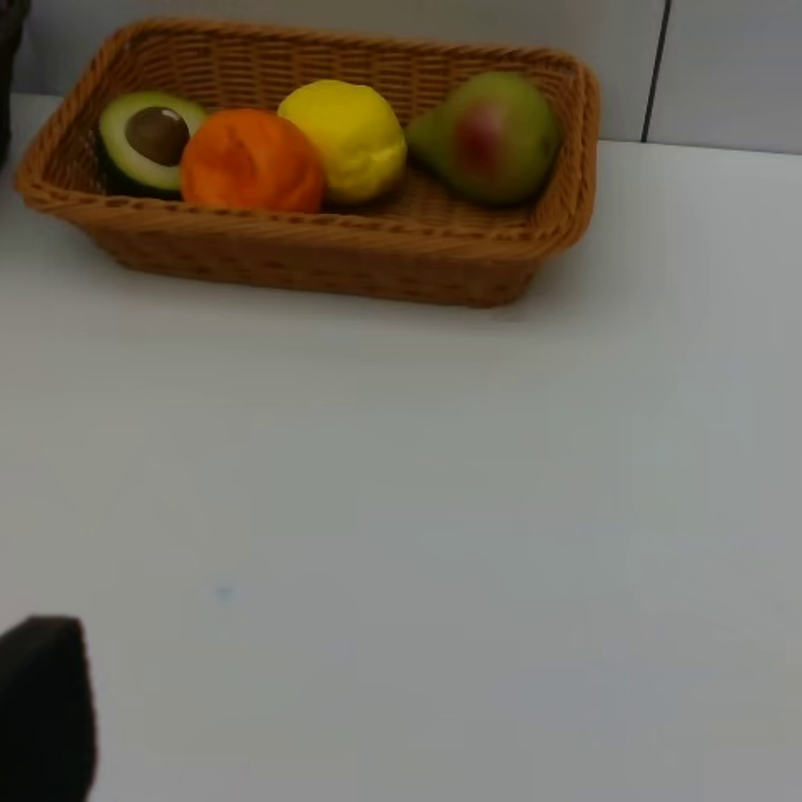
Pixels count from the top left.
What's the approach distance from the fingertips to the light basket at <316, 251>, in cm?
38.7cm ahead.

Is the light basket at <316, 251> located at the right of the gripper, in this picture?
No.

